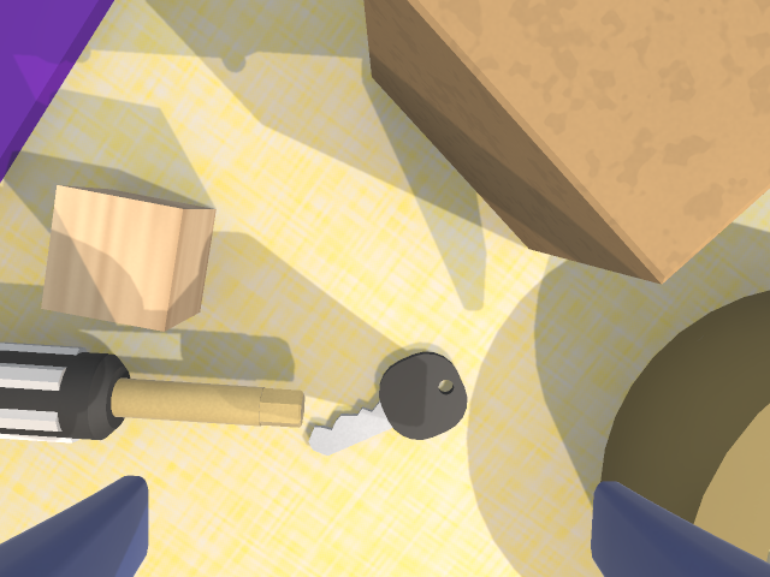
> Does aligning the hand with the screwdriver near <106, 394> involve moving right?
no
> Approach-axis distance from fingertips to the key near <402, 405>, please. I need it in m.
0.045 m
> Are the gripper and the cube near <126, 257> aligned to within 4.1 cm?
no
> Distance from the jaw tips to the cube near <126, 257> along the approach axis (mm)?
22 mm
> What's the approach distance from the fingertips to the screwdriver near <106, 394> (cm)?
3.2 cm
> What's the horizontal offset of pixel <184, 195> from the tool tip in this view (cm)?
left 4.7 cm
